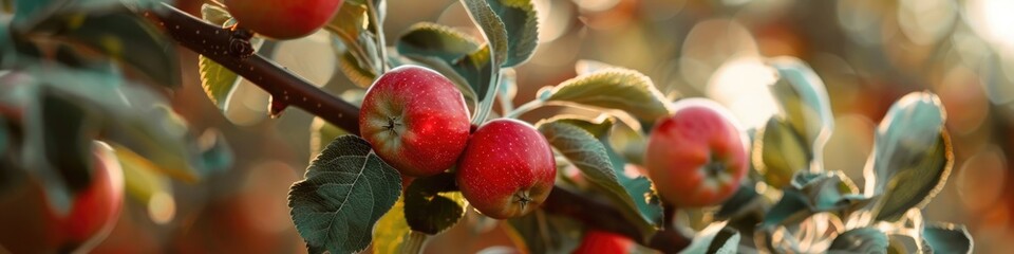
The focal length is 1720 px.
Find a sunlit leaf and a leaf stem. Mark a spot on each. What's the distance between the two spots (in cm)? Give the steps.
Sunlit leaf: pixel (120, 41), depth ≈ 92.3 cm
Leaf stem: pixel (489, 92), depth ≈ 98.9 cm
Gap across the image ≈ 19.9 cm
Depth gap = 98.9 - 92.3 = 6.6 cm
Distance = √(gap across the image² + depth gap²) = √(19.9² + 6.6²) = 21.0 cm
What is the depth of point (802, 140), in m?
1.145
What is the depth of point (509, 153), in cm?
92.4
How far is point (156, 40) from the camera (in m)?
0.916
